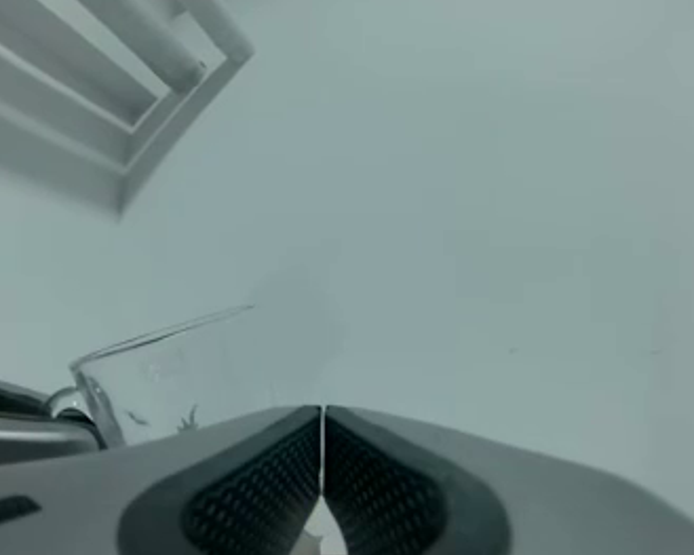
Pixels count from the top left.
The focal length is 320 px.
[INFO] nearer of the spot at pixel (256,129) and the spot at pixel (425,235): The spot at pixel (425,235).
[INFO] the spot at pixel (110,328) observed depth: 80.0 centimeters.
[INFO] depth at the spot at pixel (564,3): 58.5 centimeters.
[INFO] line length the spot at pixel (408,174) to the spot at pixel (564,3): 68.8 centimeters.
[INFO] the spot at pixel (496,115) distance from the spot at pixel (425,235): 31.4 centimeters.
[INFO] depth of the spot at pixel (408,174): 63.6 centimeters.
